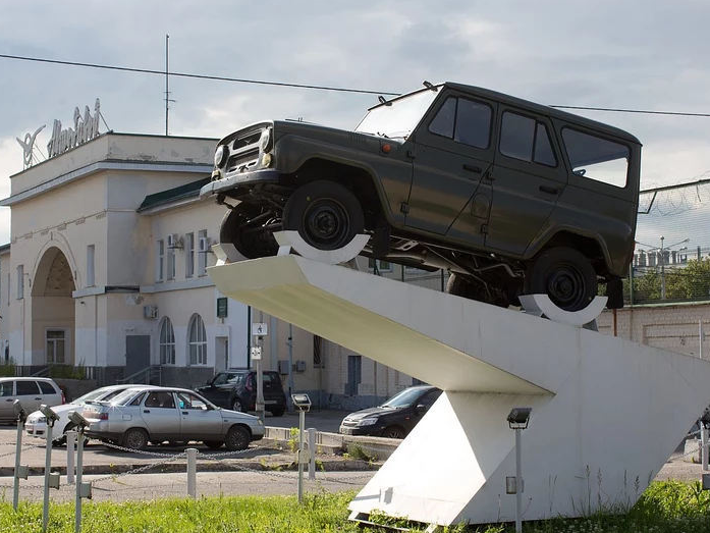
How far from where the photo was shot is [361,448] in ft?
75.4

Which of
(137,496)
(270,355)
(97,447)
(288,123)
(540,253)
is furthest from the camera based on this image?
(270,355)

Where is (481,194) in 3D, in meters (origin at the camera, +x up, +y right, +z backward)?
(0.76, 1.32, -11.80)

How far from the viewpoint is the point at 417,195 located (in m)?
11.3

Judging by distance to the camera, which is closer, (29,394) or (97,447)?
(97,447)

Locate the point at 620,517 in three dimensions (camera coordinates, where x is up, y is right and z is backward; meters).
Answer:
(-2.68, 2.84, -12.10)

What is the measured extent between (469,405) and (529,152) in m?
2.95

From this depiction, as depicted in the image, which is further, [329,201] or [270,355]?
[270,355]

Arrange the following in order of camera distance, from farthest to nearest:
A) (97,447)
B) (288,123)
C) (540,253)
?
(97,447)
(540,253)
(288,123)

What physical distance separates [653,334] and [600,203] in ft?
59.9

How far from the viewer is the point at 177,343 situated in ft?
161

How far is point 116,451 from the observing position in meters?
23.9

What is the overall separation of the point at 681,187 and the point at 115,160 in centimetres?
2863

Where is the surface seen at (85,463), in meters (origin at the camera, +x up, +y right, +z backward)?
(-3.71, -5.10, -20.84)

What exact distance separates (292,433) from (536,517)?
1410 cm

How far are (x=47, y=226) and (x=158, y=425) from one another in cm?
3574

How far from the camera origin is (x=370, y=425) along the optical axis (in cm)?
2555

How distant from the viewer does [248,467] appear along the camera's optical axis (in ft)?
71.4

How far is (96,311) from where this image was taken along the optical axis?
5178cm

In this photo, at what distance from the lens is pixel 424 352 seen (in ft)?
39.5

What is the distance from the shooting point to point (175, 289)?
49120mm

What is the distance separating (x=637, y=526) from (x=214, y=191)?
5538 mm

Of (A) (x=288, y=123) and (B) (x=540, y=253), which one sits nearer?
(A) (x=288, y=123)
